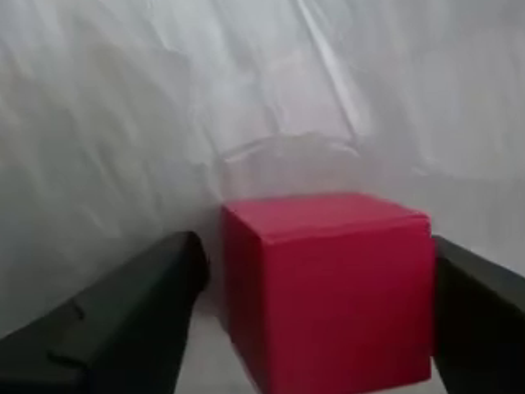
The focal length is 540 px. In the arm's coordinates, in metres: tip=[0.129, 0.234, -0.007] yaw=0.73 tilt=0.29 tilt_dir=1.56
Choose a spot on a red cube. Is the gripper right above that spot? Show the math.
Red cube: at (325, 299)
Going straight down, the gripper lands at: (311, 258)
Gap right in the image ≈ -0.005 m (as if seen from straight overhead; perspective puts the point's pixel right of the landing spot)
Gap up in the image ≈ 0.000 m
Image right, in the arm's axes = (cos(yaw), sin(yaw)) = (cos(0.73), sin(0.73)) = (0.745, 0.667)
Image up, in the arm's axes = (-sin(yaw), cos(yaw)) = (-0.667, 0.745)
Move = gap right × image right + gap up × image up = -0.005 × (0.745, 0.667) + 0.000 × (-0.667, 0.745) = (-0.004, -0.003) m
Target = tip + move = (0.129, 0.234) + (-0.004, -0.003) = (0.125, 0.231) m
Length of the move = √((-0.004)² + (-0.003)²) = 0.005 m
Lined up (within 0.02 m)? 0.005 < 0.02, so yes
